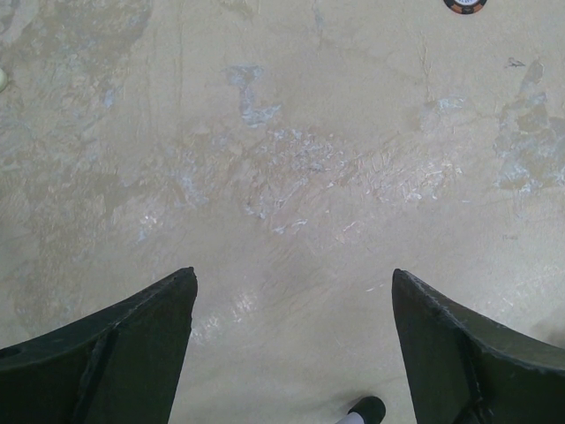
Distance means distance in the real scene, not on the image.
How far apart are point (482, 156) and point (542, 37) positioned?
0.397 feet

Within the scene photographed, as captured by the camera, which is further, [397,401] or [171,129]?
[171,129]

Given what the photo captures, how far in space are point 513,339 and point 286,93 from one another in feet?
0.895

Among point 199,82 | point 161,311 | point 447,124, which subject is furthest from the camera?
point 199,82

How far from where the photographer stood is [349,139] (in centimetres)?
30.6

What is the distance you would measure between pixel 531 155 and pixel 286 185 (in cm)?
20.2

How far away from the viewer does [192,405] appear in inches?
11.27

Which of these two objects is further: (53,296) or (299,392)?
(53,296)

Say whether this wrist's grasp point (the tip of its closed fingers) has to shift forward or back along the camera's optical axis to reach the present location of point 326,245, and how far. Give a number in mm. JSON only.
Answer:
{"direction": "forward", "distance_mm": 147}

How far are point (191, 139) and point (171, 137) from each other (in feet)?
0.052

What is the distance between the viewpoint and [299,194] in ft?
0.991

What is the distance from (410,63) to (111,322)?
0.304 metres

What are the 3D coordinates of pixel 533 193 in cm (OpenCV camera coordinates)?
(20.2, -1.5, 28.8)

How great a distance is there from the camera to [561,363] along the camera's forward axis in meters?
0.058

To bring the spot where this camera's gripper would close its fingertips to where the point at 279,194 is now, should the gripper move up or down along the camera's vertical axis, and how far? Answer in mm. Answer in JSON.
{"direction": "up", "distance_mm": 39}

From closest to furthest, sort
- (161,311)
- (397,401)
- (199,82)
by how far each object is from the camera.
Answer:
1. (161,311)
2. (397,401)
3. (199,82)

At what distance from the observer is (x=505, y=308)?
27.7cm

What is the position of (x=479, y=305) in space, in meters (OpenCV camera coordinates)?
(0.152, 0.072, 0.280)

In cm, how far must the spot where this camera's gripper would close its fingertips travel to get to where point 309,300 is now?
14.9

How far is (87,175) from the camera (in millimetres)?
317

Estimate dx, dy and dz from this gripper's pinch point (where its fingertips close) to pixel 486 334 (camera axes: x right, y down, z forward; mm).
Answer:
(41, 2, -68)

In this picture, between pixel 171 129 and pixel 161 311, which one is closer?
pixel 161 311

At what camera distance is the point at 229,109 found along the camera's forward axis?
1.039 feet

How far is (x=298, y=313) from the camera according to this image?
290 millimetres

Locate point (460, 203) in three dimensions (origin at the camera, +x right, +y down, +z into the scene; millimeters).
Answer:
(142, -7, 291)

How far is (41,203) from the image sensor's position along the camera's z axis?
0.317 meters

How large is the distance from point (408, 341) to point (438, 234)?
0.189 metres
